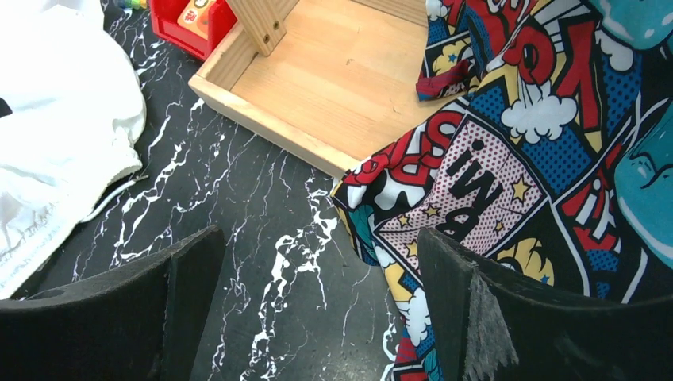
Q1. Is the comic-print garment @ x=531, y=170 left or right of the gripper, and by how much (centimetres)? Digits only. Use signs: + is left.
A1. -14.3

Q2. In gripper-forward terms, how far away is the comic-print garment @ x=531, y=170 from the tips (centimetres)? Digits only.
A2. 7.9

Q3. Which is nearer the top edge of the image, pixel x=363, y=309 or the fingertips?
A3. the fingertips

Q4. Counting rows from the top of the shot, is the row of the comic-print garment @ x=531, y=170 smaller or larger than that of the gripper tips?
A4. smaller

